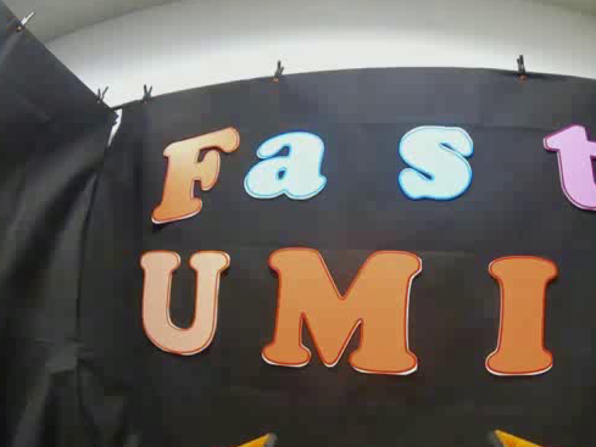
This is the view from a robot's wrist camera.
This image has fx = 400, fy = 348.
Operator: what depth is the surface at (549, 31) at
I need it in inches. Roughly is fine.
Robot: 62in.
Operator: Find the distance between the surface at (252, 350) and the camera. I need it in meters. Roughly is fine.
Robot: 0.95m.
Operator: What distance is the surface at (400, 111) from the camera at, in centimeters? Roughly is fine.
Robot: 108cm.
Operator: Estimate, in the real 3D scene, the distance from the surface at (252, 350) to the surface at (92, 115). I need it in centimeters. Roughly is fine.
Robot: 124cm.
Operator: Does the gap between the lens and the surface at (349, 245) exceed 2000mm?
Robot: No.
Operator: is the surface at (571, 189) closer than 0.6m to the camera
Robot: No.
